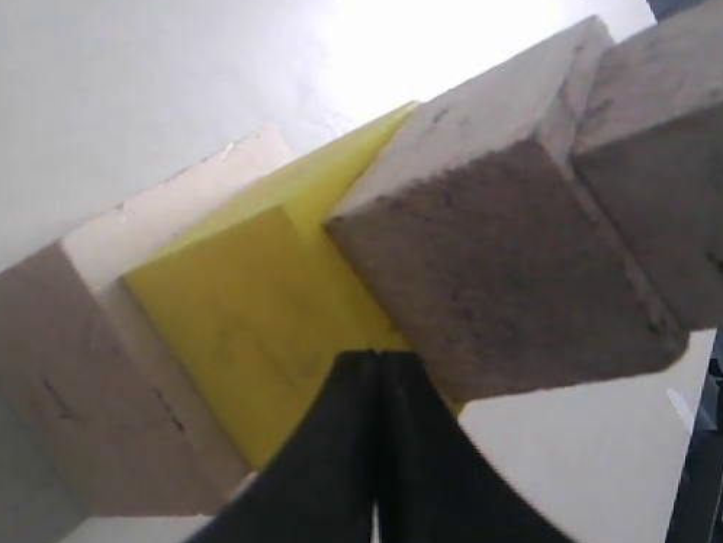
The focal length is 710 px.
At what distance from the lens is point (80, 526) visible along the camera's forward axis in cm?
23.4

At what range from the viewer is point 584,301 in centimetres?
12.0

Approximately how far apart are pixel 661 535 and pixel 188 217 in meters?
0.444

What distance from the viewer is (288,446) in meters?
0.088

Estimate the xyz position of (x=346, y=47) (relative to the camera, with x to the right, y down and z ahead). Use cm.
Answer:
(-0.8, -12.3, 38.5)

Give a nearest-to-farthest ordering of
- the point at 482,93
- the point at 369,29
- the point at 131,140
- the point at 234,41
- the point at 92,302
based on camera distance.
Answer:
the point at 482,93 < the point at 92,302 < the point at 131,140 < the point at 234,41 < the point at 369,29

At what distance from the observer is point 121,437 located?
0.199 meters

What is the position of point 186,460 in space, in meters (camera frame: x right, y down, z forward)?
(-0.044, 0.048, 0.188)

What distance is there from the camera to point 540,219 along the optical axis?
11.4cm

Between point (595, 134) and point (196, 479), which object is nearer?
point (595, 134)

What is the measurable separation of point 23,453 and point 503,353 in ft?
0.534

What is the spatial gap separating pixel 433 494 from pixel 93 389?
138 mm

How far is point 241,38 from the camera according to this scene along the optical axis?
1.087ft

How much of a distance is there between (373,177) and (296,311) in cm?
3.1

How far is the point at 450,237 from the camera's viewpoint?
4.88 inches

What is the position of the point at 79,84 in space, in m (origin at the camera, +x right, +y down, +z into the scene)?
(-0.105, -0.070, 0.267)

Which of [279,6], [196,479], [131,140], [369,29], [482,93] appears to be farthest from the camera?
[369,29]

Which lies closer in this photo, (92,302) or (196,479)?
(92,302)

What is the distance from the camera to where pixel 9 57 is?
0.250m

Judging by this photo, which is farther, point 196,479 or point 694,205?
point 196,479

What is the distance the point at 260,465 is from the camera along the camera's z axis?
185 mm

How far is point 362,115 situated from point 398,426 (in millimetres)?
307

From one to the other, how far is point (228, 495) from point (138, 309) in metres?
0.052
